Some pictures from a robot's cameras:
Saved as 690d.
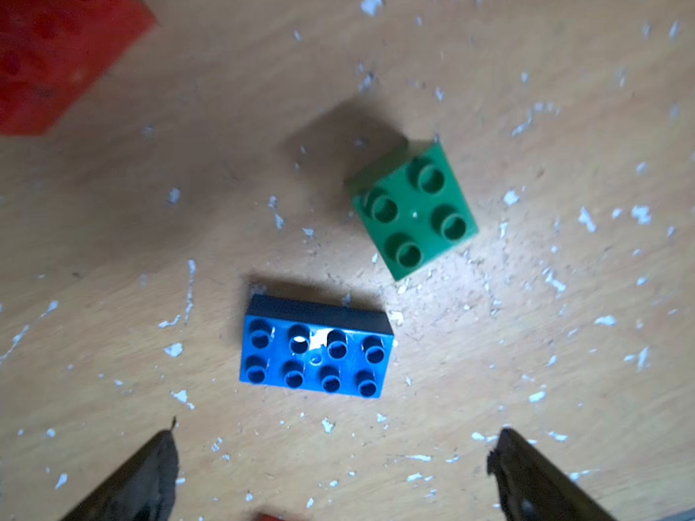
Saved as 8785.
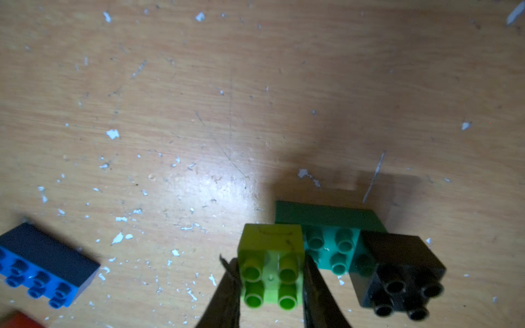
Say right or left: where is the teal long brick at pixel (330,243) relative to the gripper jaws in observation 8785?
right

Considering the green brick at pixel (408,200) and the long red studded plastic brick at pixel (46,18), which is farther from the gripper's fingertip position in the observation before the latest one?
the long red studded plastic brick

